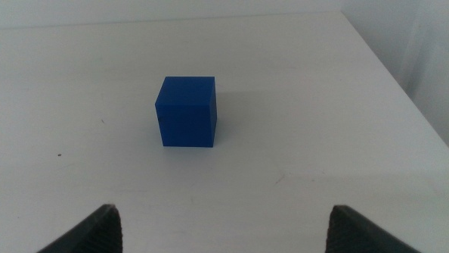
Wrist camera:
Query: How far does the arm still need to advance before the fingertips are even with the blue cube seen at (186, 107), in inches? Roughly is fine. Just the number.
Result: 8
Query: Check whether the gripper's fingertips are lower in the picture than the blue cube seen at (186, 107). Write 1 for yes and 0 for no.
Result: 1
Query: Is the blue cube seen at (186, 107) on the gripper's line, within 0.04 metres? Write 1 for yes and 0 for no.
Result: 1
